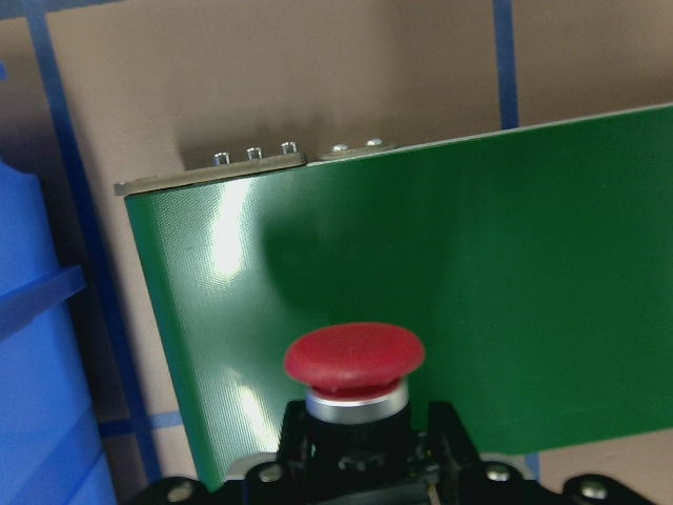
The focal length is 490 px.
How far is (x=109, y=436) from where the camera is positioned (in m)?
0.303

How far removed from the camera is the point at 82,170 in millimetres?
267

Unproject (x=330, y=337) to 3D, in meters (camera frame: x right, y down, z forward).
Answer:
(-0.003, 0.026, 0.156)

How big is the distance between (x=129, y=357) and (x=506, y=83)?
0.267 metres

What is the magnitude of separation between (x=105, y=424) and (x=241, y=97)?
214 mm

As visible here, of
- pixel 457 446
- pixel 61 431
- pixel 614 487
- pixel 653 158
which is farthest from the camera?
pixel 61 431

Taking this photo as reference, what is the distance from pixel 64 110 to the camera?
0.260 metres

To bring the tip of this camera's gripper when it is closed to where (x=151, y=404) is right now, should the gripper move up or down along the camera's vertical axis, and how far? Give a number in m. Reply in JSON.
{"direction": "down", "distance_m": 0.035}

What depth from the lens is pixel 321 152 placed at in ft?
0.884

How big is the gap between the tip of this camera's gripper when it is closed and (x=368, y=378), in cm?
3.3

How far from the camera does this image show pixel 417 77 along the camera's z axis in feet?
0.862

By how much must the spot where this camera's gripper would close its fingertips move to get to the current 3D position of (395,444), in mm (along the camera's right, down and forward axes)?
(3, -7, -30)

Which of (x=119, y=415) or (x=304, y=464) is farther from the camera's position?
(x=119, y=415)

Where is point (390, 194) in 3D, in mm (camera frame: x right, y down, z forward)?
(22, -26, 207)

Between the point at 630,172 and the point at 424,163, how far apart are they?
0.090 m

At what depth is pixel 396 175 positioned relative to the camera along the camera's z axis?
20.6 cm

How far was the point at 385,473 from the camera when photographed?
124 mm

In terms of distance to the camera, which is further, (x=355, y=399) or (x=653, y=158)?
(x=653, y=158)

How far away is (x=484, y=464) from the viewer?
0.380ft

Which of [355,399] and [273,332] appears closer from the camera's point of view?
[355,399]

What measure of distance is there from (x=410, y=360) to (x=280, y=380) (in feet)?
0.315

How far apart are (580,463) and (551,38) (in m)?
0.264

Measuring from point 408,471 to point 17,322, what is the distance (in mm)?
187

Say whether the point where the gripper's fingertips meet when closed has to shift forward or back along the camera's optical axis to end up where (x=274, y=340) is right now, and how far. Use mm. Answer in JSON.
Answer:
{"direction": "forward", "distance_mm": 59}

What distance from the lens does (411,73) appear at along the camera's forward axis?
10.32 inches

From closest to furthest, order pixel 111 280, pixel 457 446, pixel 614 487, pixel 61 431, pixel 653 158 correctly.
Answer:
pixel 614 487 → pixel 457 446 → pixel 653 158 → pixel 61 431 → pixel 111 280

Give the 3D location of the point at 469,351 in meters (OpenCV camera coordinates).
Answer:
(0.060, 0.045, 0.224)
